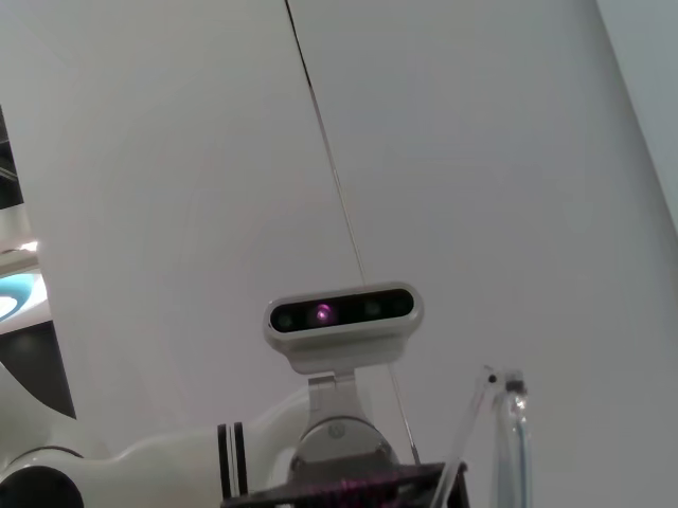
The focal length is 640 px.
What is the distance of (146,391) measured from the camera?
0.793m

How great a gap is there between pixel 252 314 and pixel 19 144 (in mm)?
373

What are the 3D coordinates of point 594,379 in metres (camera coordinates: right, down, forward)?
(0.297, 0.148, 0.772)

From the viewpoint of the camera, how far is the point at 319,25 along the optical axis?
80.1 centimetres

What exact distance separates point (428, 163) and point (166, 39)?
0.361m

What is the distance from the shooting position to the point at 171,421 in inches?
31.05

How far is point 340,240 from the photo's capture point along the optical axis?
787 mm

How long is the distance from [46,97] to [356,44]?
399 millimetres

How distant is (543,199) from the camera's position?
2.567ft

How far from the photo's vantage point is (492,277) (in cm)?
77.8

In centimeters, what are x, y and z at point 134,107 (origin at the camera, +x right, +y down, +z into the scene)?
(-26.6, -18.6, 81.0)

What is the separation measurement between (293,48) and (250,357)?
0.387 m

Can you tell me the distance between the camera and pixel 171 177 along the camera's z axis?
0.803 m

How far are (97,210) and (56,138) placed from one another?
10.7 cm

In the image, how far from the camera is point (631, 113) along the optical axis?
2.585ft

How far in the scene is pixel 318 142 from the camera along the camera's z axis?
79.5cm

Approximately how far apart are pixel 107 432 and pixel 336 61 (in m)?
0.536

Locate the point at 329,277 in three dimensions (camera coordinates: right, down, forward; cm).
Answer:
(-2.0, 2.7, 78.5)
